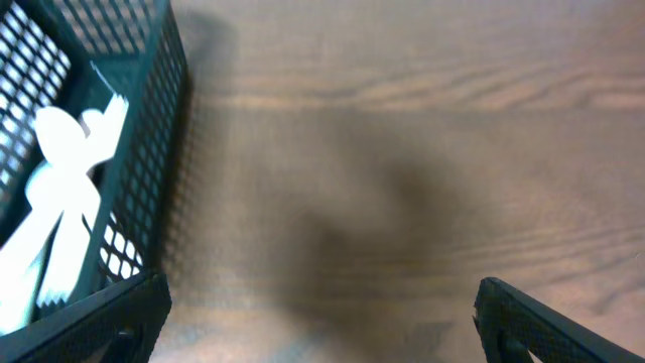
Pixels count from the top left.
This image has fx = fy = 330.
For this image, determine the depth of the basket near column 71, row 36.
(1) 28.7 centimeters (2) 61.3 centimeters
1
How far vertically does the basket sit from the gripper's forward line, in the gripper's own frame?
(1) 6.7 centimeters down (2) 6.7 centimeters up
2
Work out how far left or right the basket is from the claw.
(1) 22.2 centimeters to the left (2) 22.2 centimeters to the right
1
